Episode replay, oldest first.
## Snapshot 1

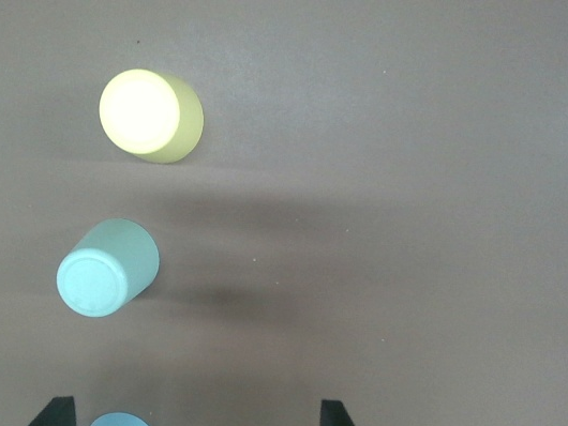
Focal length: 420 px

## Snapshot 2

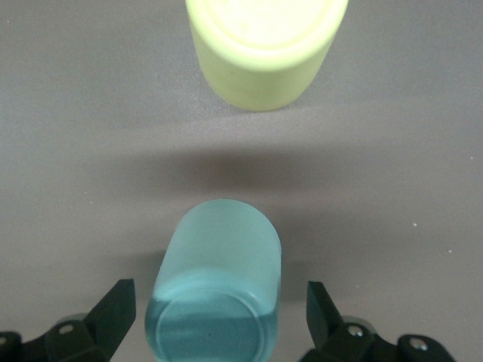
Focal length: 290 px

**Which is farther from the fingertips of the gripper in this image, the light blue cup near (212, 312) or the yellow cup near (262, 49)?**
yellow cup

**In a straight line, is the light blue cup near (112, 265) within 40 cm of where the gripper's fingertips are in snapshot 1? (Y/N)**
Y.

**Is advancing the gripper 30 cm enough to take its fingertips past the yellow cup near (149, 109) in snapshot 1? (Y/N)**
Y.

